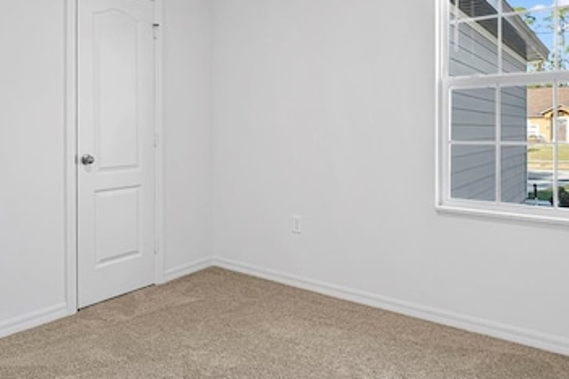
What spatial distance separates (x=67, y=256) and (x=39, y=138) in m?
0.78

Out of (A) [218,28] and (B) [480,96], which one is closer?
(B) [480,96]

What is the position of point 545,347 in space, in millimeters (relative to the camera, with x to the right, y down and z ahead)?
(1377, 822, 2963)

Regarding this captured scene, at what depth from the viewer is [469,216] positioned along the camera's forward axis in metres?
3.15

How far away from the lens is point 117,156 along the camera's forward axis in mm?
3574

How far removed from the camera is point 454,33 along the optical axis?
10.5 ft

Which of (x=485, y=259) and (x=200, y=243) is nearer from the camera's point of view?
(x=485, y=259)

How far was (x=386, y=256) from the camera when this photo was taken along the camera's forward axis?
3.50 meters

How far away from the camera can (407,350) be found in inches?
115

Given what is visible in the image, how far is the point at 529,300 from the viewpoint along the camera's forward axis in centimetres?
301

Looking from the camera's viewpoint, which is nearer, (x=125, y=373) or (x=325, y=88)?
(x=125, y=373)

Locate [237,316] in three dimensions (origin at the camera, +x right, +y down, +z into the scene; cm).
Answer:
(-30, 79, 334)

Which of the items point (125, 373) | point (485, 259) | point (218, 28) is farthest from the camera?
point (218, 28)

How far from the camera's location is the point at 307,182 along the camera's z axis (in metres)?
3.84

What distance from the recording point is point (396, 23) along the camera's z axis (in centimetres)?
328

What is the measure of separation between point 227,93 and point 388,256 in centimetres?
183

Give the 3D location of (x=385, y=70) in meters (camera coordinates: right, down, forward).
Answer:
(0.65, -0.79, 3.37)

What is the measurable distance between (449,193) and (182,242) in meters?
2.07

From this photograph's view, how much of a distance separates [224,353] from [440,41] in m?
2.22

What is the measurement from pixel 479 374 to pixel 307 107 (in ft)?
6.57

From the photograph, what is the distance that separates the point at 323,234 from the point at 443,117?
1.18 metres

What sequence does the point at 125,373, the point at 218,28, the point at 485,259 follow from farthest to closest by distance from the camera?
the point at 218,28 → the point at 485,259 → the point at 125,373

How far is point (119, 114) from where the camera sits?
3547 millimetres
